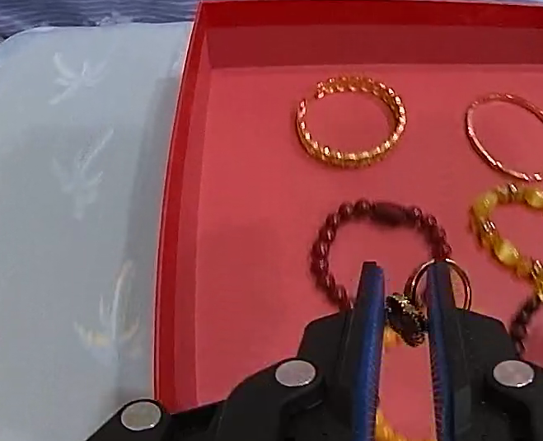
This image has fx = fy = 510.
- Is the surface at [426, 192] further away from the camera than the red tray at [171, 236]?
[A] No [B] Yes
- [B]
- Is the surface at [21, 313] further away from the camera than the surface at [353, 358]?
[A] No [B] Yes
- [B]
- Find the distance between the surface at [192, 91] and the camera.
[A] 0.109 m [B] 0.236 m
- [B]
- how far away is the surface at [39, 287] from the camera in this shot
[A] 0.465 m [B] 0.944 m [C] 0.113 m [D] 0.229 m
- [D]
